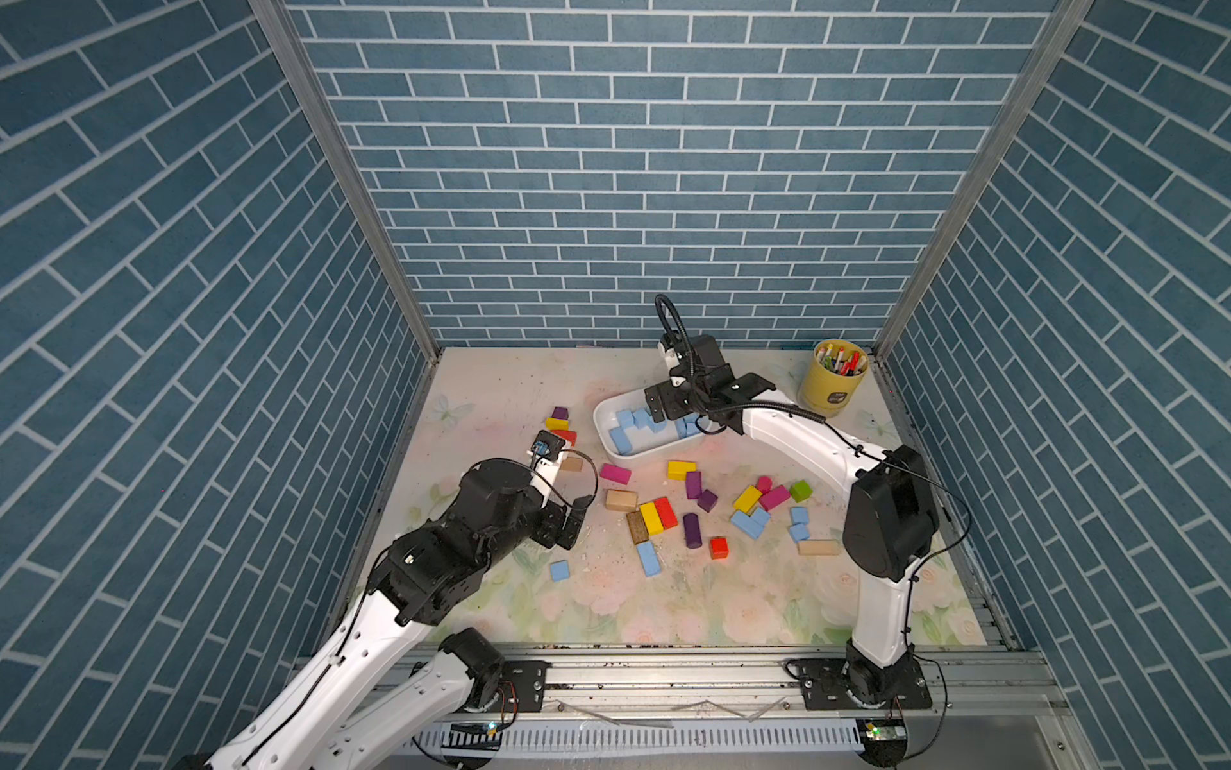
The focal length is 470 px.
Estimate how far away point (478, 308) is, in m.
1.174
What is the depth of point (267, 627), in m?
0.711
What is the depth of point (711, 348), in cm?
70.0
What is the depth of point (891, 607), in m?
0.574
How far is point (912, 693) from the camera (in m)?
0.747
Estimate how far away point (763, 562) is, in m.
0.888
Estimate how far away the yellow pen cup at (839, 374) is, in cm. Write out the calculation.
Physical span ≈ 15.8 cm
Edge pixels: (839, 338), (839, 410)
Span in pixels = 410 − 338 = 72 px
Distance = focal length × physical span / span in pixels = 470 × 15.8 / 72 = 103.1 cm
